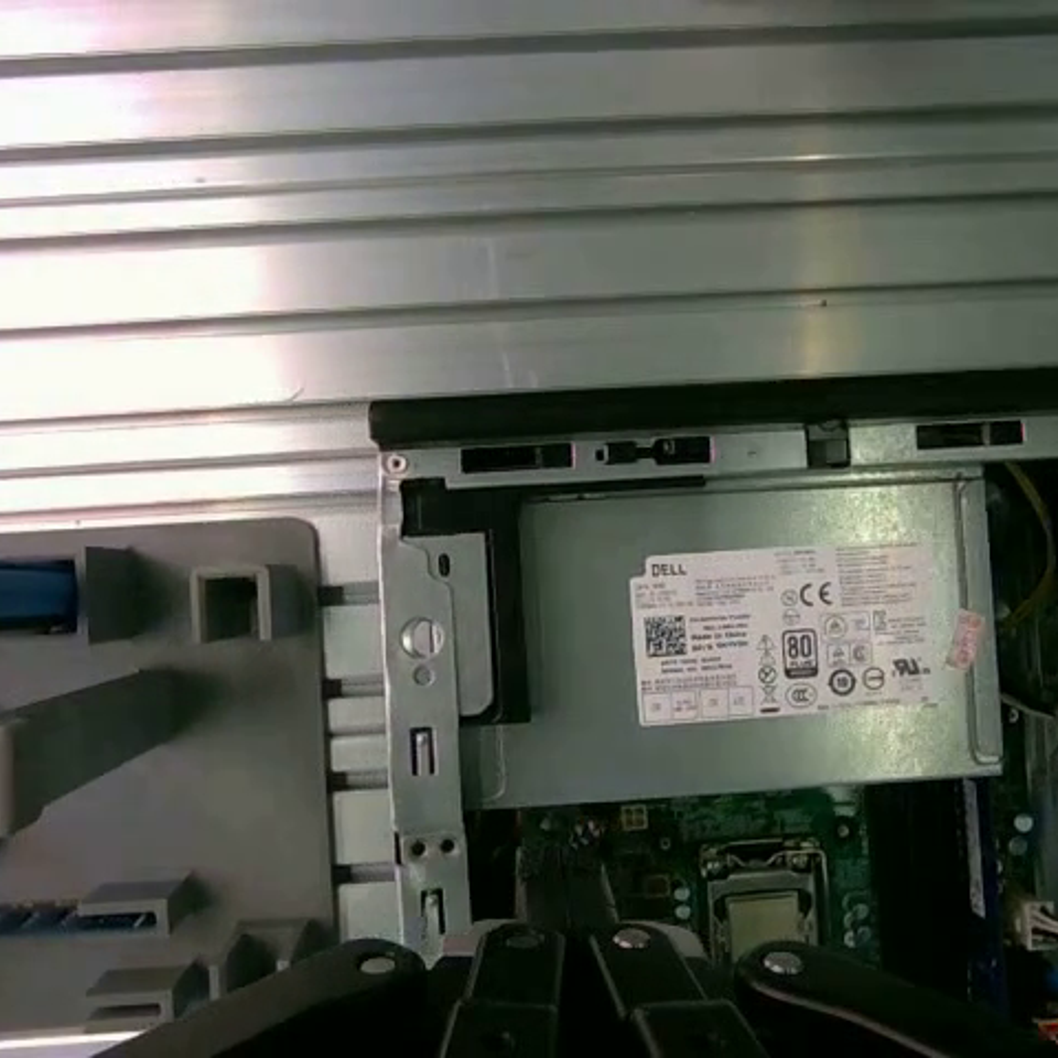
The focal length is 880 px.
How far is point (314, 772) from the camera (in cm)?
36.7
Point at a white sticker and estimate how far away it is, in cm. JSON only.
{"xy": [770, 629], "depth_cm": 22.0}
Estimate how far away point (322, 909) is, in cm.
36.4
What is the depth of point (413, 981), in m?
0.110
